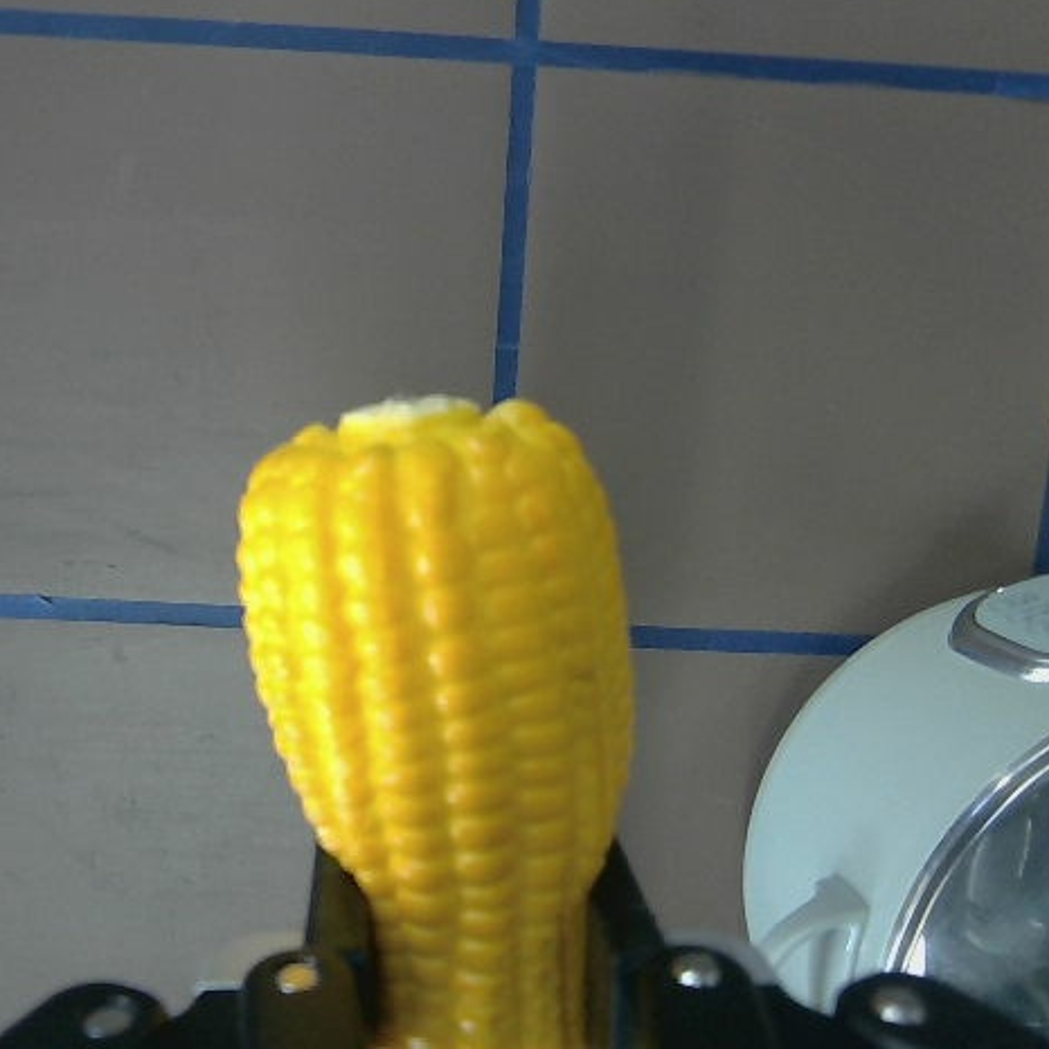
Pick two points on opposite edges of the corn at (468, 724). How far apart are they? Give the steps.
Actual size ≈ 4.8 cm
Endpoints: (275, 740), (632, 712)
Apparent size = √((632 - 275)² + (740 - 712)²) = 358 px
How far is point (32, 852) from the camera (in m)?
0.461
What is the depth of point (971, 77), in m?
0.420
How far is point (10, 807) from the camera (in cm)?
45.7
